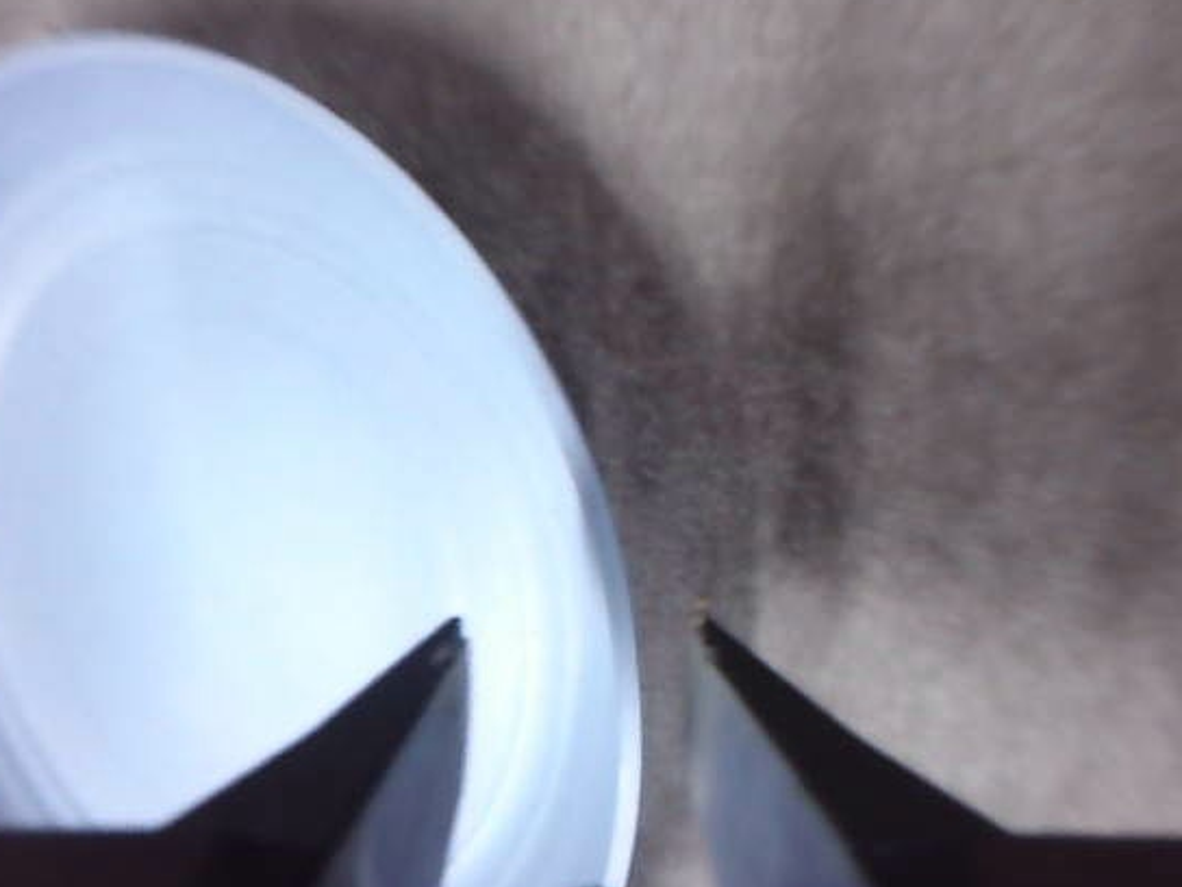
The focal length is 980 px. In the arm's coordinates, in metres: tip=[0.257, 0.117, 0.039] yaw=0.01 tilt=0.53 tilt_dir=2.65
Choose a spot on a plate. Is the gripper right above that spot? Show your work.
Plate: at (220, 425)
Spot straight below the gripper: (693, 611)
Error right in the picture: about -0.093 m
Error up in the picture: about 0.025 m
Picture right, in the arm's axes = (cos(yaw), sin(yaw)) = (cos(0.01), sin(0.01)) = (1.000, 0.010)
Picture up, in the arm's axes = (-sin(yaw), cos(yaw)) = (-0.010, 1.000)
Move = error right * picture right + error up * picture up = -0.093 * (1.000, 0.010) + 0.025 * (-0.010, 1.000) = (-0.093, 0.024) m
Goal = tip + move = (0.257, 0.117) + (-0.093, 0.024) = (0.164, 0.141) m
Distance to move = sqrt((-0.093)^2 + 0.024^2) = 0.096 m
Lined up (within 0.02 m)? 0.096 >= 0.02, so no
